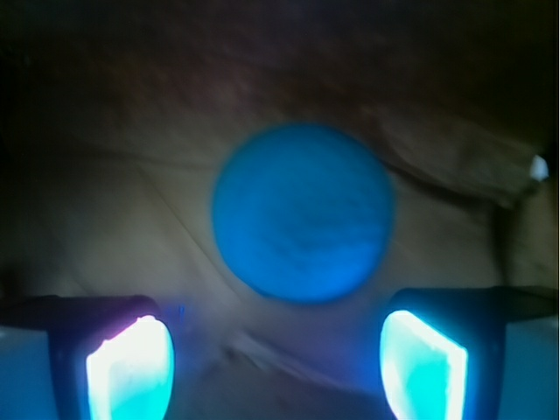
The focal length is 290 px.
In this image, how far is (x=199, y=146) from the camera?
88 millimetres

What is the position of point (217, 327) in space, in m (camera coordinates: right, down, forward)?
(-0.013, 0.031, 0.079)

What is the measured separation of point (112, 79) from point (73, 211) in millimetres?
41

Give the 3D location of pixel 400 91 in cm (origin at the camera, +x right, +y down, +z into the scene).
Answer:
(4.0, -3.7, 8.4)

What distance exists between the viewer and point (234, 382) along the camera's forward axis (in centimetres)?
7.4

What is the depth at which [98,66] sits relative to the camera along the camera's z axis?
3.18 inches

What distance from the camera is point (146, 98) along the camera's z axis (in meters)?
0.085

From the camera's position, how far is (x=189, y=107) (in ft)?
0.283

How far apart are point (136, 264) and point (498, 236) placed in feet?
0.355

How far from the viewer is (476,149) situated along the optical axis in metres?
0.082

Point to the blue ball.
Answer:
[302,212]

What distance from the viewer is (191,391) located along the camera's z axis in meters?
0.074

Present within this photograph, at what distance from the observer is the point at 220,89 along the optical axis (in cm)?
8.5

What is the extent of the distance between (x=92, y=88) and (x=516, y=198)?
0.426 ft

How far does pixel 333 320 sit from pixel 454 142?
6.4 cm
